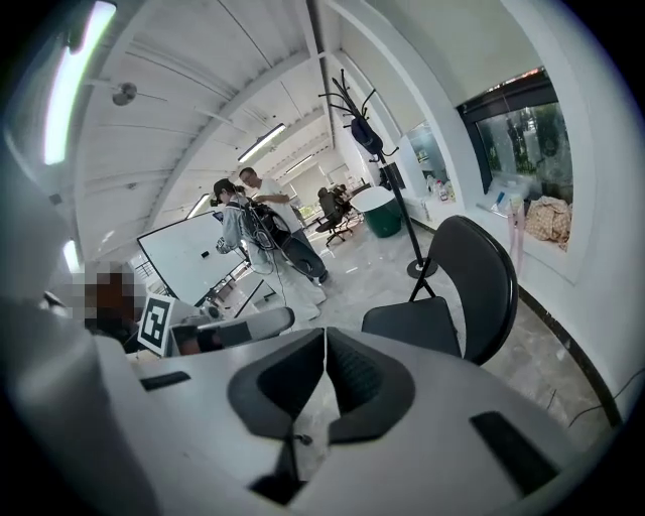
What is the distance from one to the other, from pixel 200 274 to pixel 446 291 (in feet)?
7.854

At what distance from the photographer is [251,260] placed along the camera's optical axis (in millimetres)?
1229

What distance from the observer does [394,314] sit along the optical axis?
0.651 metres

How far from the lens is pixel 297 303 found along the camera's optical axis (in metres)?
1.460

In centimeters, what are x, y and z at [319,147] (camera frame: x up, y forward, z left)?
(357.4, 456.5, 15.0)

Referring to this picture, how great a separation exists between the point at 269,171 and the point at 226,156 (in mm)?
2371

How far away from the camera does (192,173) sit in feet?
7.755

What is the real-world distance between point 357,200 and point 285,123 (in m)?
2.450

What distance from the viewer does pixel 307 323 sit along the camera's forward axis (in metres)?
1.552

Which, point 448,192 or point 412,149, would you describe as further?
point 412,149

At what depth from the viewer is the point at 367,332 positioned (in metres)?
0.648

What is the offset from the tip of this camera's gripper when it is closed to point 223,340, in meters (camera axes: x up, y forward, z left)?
(-0.038, 0.025, 0.099)

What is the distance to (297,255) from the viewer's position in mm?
1374

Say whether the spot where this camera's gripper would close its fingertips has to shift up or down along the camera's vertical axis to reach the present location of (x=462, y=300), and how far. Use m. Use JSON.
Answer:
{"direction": "down", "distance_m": 0.066}

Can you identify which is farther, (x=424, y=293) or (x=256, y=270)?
(x=256, y=270)

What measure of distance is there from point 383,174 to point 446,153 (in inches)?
99.37

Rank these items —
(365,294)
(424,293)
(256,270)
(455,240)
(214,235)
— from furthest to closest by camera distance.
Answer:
(214,235), (365,294), (256,270), (424,293), (455,240)

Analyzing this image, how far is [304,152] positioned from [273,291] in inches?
179.82

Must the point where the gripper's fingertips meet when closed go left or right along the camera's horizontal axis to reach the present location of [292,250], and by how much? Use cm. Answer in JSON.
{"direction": "left", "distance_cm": 27.7}

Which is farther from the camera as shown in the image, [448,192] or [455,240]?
[448,192]

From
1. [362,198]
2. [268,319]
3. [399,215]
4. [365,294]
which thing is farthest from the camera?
[362,198]

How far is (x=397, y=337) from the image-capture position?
0.547m

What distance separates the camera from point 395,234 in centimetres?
218.5

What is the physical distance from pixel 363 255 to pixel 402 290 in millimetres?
1015

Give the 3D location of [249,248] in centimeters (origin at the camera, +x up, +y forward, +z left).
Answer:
(4.3, 119.0, 61.8)

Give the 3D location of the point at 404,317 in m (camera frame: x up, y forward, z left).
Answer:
(-0.286, 0.607, -0.356)

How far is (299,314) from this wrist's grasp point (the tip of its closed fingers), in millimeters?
1548
